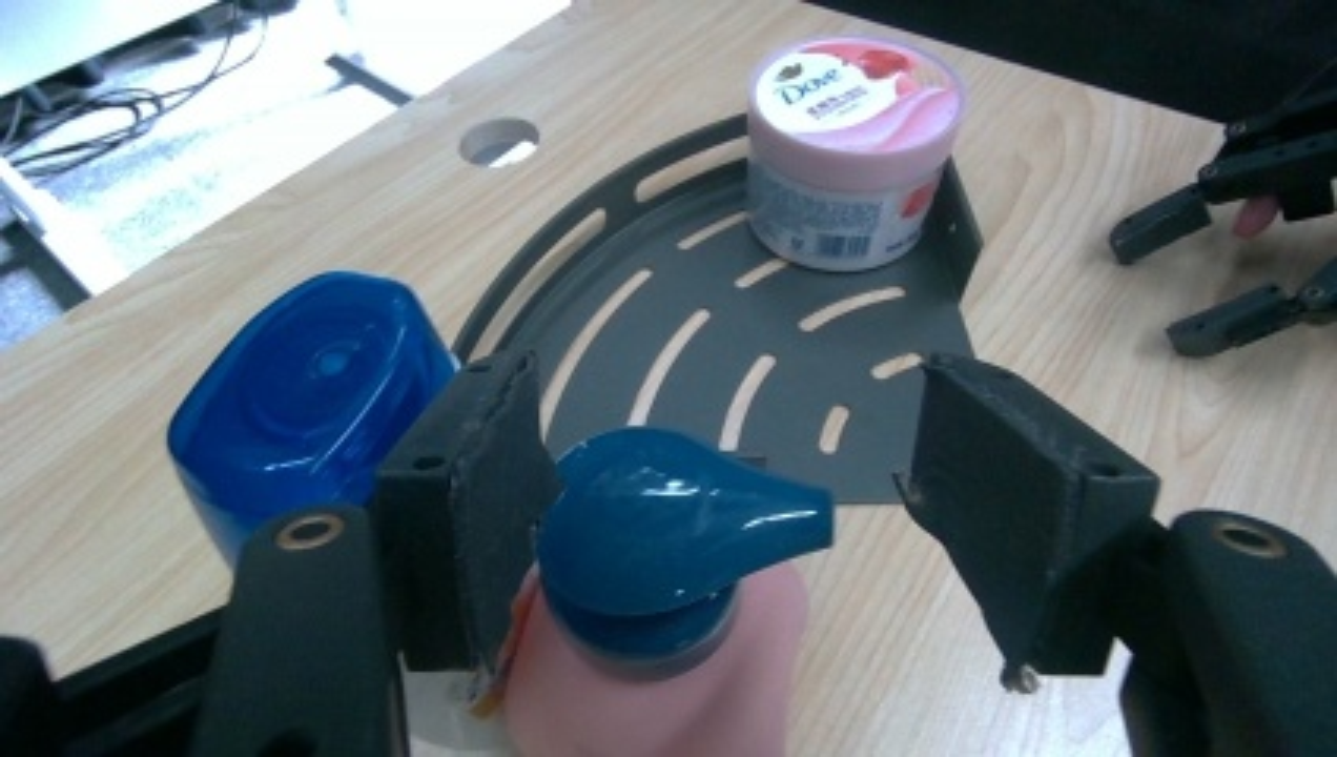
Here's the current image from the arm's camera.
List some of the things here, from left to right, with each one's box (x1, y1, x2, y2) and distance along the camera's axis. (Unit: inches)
1. blue plastic bottle: [167, 271, 457, 565]; 4.1 in
2. gray slotted corner shelf: [454, 117, 981, 505]; 13.0 in
3. pink Dove jar: [747, 38, 962, 271]; 11.3 in

